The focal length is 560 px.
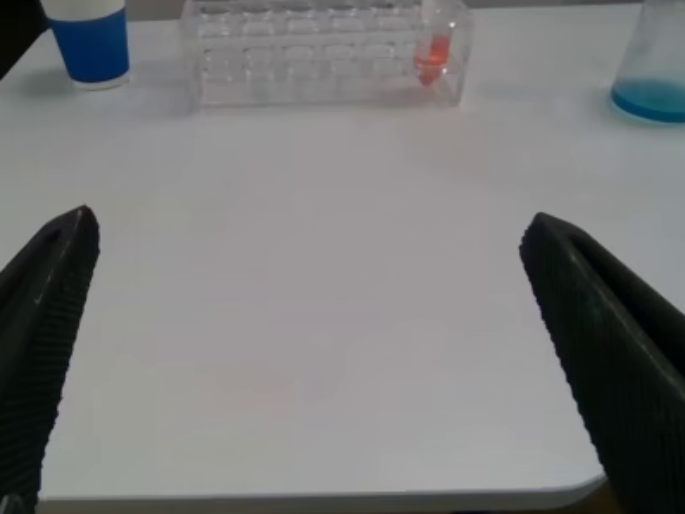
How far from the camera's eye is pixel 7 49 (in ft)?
7.985

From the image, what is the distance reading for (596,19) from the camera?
26.13 inches

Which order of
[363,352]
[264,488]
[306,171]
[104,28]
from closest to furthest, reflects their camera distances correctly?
[264,488] < [363,352] < [306,171] < [104,28]

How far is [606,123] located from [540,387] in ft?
0.956

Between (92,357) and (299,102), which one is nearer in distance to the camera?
(92,357)

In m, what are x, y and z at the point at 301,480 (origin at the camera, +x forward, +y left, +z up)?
(0.235, 0.018, -0.094)

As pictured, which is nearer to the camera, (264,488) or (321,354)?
(264,488)

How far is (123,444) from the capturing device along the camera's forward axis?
0.239 meters

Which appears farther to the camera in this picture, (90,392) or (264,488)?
(90,392)

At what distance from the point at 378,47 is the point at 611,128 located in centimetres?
19.7

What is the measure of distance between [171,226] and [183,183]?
0.163 feet

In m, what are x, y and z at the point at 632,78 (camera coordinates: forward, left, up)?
(0.486, -0.231, 0.145)

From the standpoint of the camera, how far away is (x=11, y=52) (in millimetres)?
2420

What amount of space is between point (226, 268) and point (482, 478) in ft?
0.575

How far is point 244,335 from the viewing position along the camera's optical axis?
292 millimetres

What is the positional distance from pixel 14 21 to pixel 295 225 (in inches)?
123.58

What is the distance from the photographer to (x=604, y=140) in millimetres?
464

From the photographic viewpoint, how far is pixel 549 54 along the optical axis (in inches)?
23.24

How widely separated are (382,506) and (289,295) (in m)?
0.122

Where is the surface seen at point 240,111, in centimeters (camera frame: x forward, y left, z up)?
(47.6, 8.9, 12.7)

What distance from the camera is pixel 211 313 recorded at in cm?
30.2

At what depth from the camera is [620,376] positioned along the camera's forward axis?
94 mm

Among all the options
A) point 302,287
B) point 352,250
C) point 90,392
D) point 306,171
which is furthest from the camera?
point 306,171
